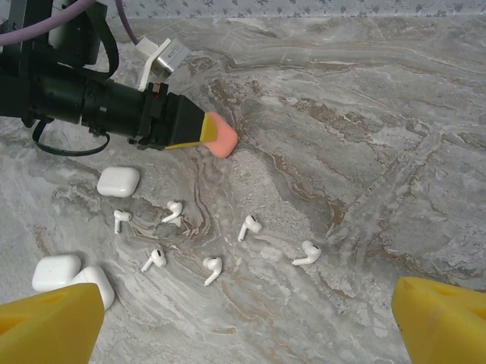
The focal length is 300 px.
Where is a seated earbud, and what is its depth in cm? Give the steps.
Pixel: (313, 250)
Edge pixels: (302, 265), (313, 245)
Size in the image = sqrt((313 - 302)**2 + (265 - 245)**2) = 23 px
Real size ~ 2.4 cm
Depth = focal length * real size / size in the image = 300 * 2.4 / 23 = 31.3 cm
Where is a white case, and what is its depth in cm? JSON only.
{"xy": [118, 181], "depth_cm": 41.1}
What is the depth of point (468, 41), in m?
0.403
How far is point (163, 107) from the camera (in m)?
0.300
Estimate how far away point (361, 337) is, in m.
0.269
